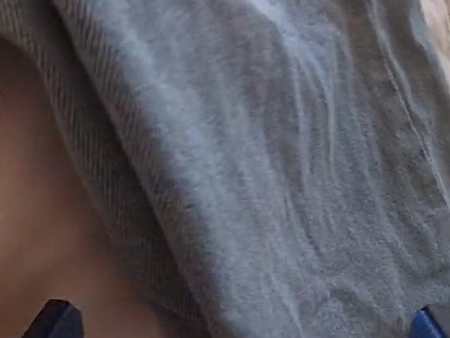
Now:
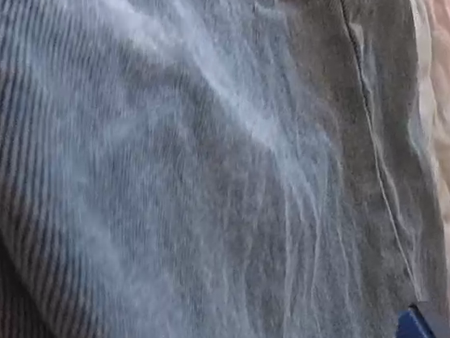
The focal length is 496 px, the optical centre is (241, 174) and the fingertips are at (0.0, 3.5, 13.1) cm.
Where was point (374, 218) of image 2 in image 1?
[386, 102]
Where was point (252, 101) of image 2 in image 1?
out of view
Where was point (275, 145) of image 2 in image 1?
[280, 23]
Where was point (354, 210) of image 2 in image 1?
[366, 94]
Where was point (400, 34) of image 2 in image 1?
out of view
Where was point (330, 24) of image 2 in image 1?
out of view
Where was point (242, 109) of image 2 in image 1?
out of view
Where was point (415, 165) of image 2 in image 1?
[422, 56]
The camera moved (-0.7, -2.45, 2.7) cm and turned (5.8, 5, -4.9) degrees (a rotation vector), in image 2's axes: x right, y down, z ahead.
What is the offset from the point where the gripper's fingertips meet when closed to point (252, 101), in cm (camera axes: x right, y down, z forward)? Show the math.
Same point in image 1: out of view, so can't triangulate
Estimated depth ≈ 13.6 cm
Right of the camera = (x - centre x) * depth / focal length = (252 - 241) * 13.6 / 496 = 0.3 cm
Down from the camera = (y - centre y) * depth / focal length = (101 - 174) * 13.6 / 496 = -2.0 cm
Offset = (right, down, depth) - fingertips = (0.3, -2.0, 13.6) - (0.0, 3.5, 13.1) = (0.3, -5.5, 0.5) cm
Between the fingers? no
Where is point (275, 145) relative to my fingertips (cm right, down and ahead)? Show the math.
Same point in image 1: (280, 23)
Lens distortion: too large to triangulate
Estimated depth ≈ 13.9 cm
Right of the camera = (x - centre x) * depth / focal length = (275 - 241) * 13.9 / 496 = 1.0 cm
Down from the camera = (y - centre y) * depth / focal length = (145 - 174) * 13.9 / 496 = -0.8 cm
Offset = (right, down, depth) - fingertips = (1.0, -0.8, 13.9) - (0.0, 3.5, 13.1) = (1.0, -4.3, 0.8) cm
Between the fingers? no
